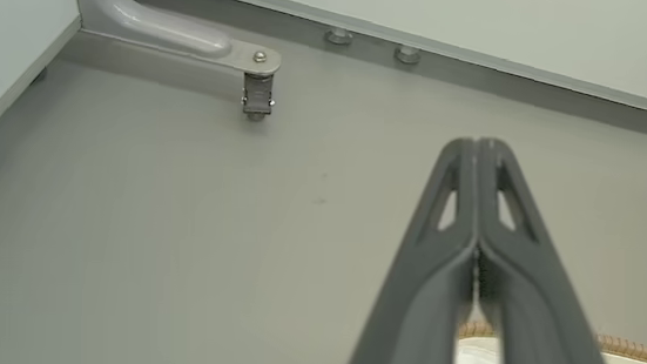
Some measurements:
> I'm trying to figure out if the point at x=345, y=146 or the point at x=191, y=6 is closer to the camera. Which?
The point at x=345, y=146
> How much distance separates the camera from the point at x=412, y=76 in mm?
About 814 mm
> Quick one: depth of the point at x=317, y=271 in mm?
About 604 mm
